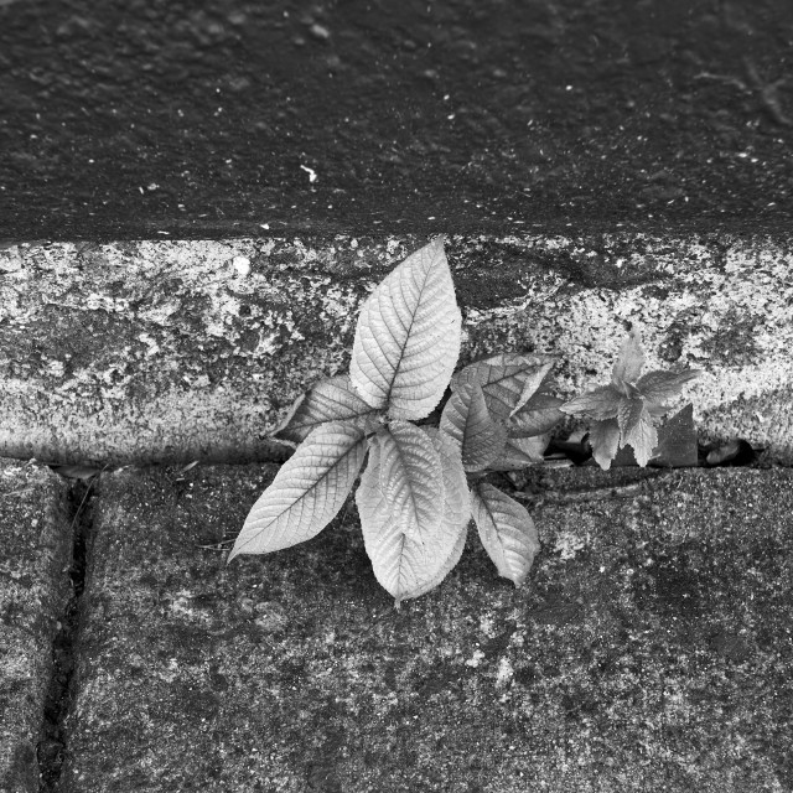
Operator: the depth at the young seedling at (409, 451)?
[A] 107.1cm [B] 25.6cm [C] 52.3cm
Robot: [C] 52.3cm
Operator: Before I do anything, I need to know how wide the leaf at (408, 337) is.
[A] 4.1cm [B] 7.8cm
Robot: [A] 4.1cm
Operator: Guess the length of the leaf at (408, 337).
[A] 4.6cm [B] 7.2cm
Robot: [B] 7.2cm
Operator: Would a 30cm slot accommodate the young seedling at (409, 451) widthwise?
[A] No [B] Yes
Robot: [B] Yes
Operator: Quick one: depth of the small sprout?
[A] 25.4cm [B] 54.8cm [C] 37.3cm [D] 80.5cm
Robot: [B] 54.8cm
